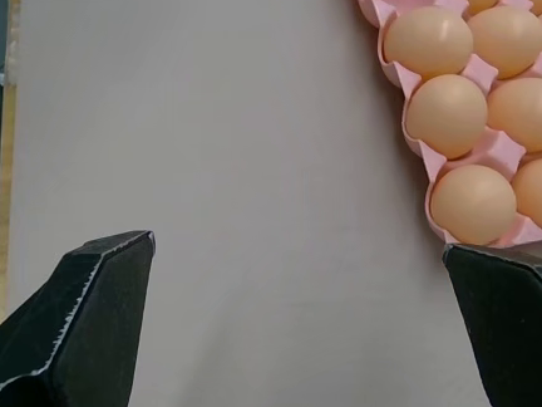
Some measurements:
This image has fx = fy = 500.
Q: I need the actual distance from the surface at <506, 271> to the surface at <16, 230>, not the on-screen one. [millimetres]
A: About 203 millimetres.
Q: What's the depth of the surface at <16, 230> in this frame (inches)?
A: I'd estimate 8.5 inches.
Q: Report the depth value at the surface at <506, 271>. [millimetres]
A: 80 millimetres.
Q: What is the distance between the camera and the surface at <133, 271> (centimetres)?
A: Estimated at 8.8 centimetres.
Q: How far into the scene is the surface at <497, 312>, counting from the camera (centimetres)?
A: Around 8.3 centimetres.
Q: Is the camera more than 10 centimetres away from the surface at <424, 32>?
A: yes
